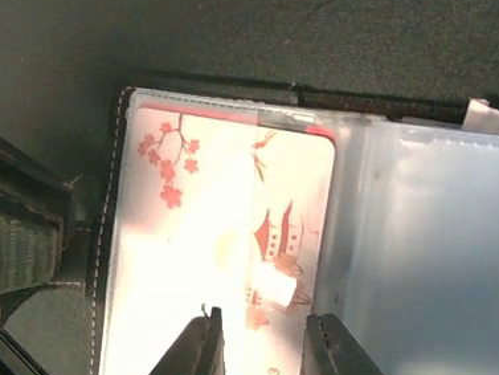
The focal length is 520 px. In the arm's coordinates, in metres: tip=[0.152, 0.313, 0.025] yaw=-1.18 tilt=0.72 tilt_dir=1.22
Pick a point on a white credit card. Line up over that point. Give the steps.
White credit card: at (220, 219)
Where the gripper would land: (294, 326)
Offset right in the image: about -0.019 m
Offset up in the image: about 0.021 m
Image right, in the arm's axes = (cos(yaw), sin(yaw)) = (cos(-1.18), sin(-1.18)) = (0.381, -0.925)
Image up, in the arm's axes = (-sin(yaw), cos(yaw)) = (0.925, 0.381)
Move = offset right * image right + offset up * image up = -0.019 * (0.381, -0.925) + 0.021 * (0.925, 0.381) = (0.012, 0.026) m
Target = tip + move = (0.152, 0.313) + (0.012, 0.026) = (0.164, 0.339) m
Length of the move = sqrt(0.012^2 + 0.026^2) = 0.029 m
Lined up to begin with (within 0.02 m)? 0.029 >= 0.02, so no
